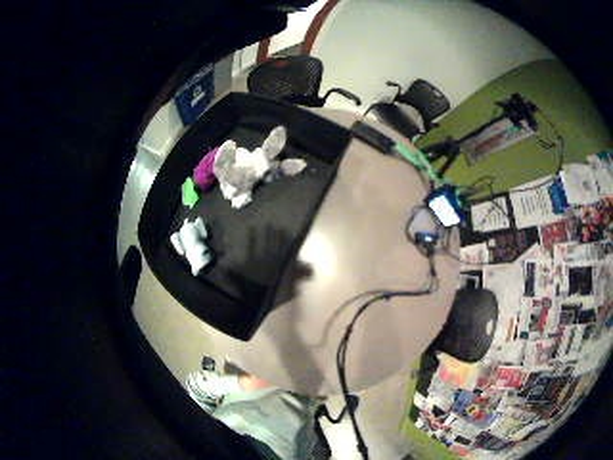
1. Find the distance between pixel x=272, y=240 and the camera. Answer in a sentence.
Relative to the camera, pixel x=272, y=240 sits at a depth of 31 cm.
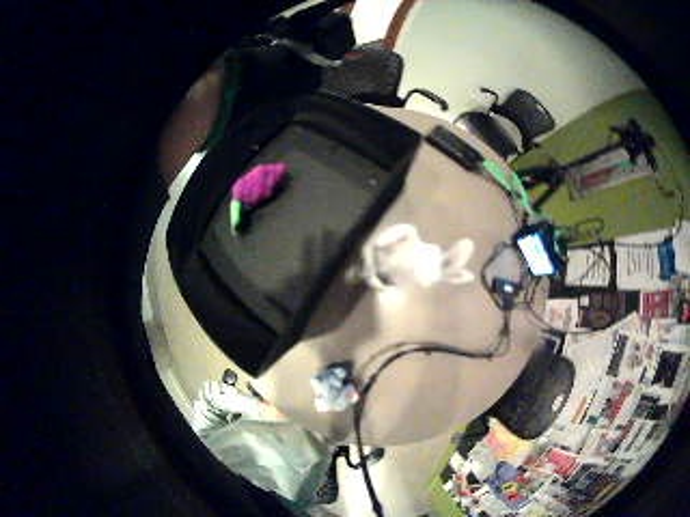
2. Find the distance between pixel x=335, y=367 and the camera. Answer in a sentence.
Relative to the camera, pixel x=335, y=367 sits at a depth of 27 cm.
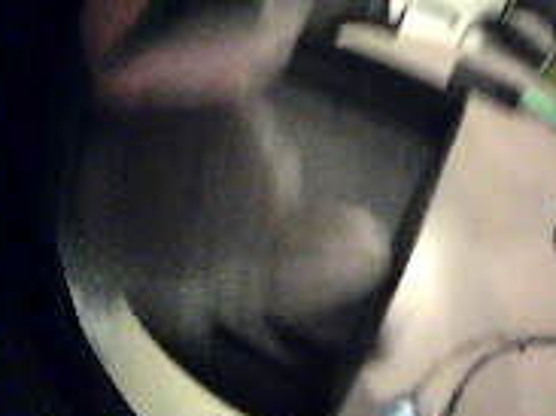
3. Find the distance between pixel x=402, y=305 and the camera. Answer in a sentence.
Relative to the camera, pixel x=402, y=305 sits at a depth of 29 cm.
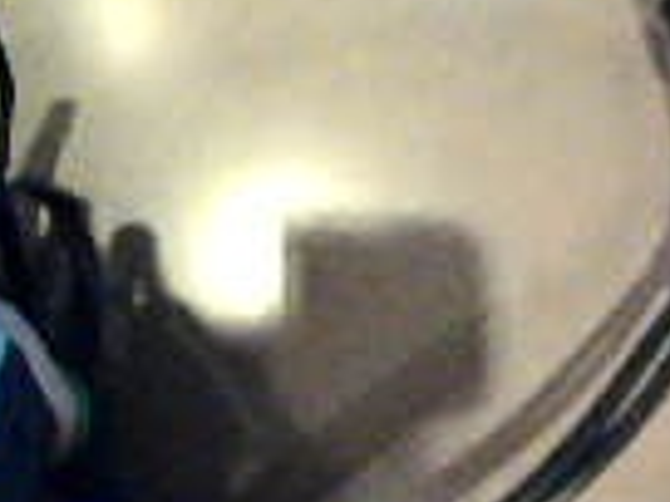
4. Find the distance between pixel x=480, y=51 and the camera. Answer in a sentence.
Relative to the camera, pixel x=480, y=51 sits at a depth of 10 cm.
